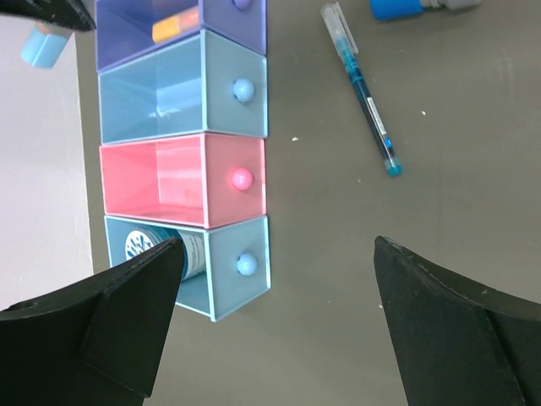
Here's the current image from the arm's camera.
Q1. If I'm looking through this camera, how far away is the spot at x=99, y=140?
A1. around 49.3 cm

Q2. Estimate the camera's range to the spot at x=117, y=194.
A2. around 36.2 cm

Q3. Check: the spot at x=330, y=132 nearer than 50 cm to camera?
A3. yes

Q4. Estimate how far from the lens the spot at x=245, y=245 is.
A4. around 28.8 cm

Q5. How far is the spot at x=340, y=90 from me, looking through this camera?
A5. around 26.2 cm

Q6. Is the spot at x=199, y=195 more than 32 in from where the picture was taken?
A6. no

